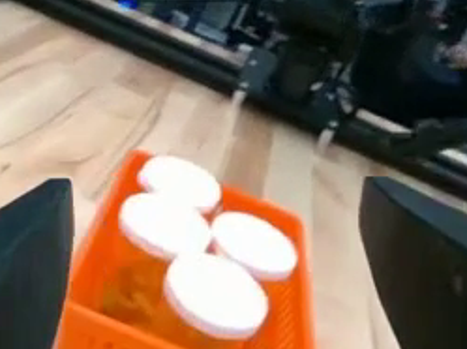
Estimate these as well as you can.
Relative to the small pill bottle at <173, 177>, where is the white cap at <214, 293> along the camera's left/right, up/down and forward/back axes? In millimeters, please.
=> right 17; down 39; back 77
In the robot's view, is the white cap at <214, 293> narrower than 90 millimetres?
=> Yes.
